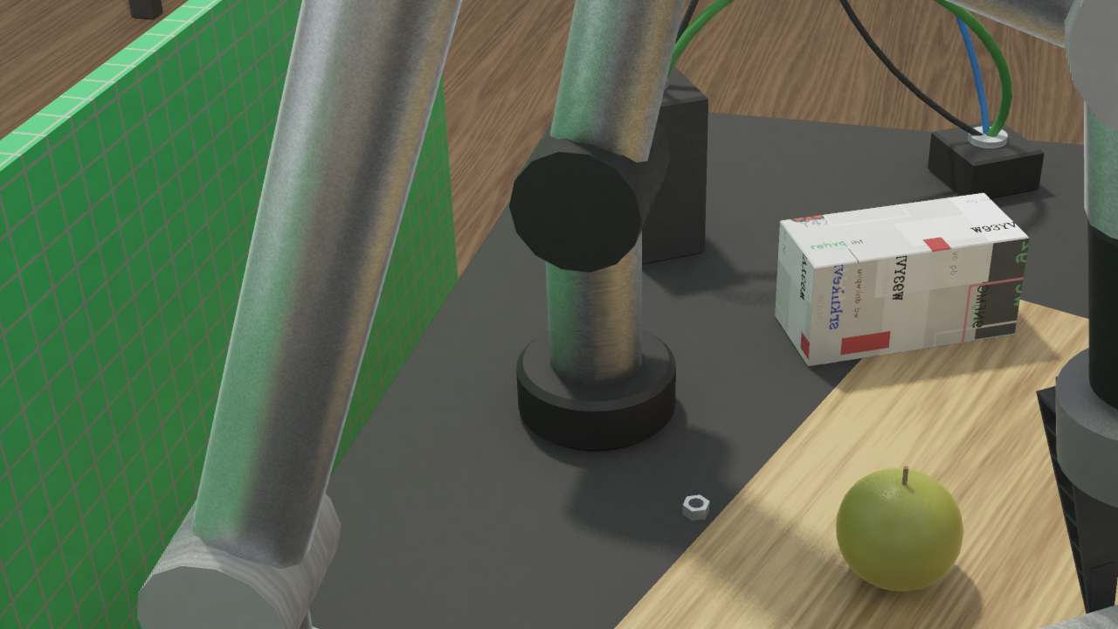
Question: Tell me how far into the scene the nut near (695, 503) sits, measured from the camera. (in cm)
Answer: 82.1

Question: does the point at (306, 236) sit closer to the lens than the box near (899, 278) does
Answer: yep

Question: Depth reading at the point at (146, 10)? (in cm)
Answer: 337.5

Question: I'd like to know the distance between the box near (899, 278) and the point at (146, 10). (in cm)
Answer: 278.6

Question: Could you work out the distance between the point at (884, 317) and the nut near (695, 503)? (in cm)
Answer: 19.2

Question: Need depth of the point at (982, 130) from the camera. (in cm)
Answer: 112.3

